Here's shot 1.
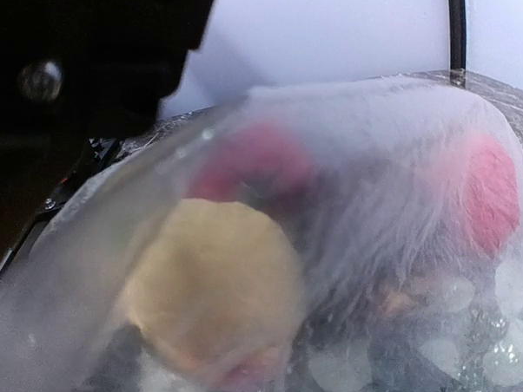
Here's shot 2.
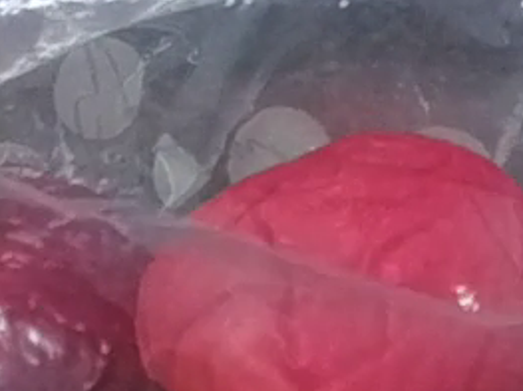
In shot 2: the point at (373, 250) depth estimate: 4 inches.
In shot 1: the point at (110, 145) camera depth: 16 inches.
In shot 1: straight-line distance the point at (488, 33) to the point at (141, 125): 28 inches.
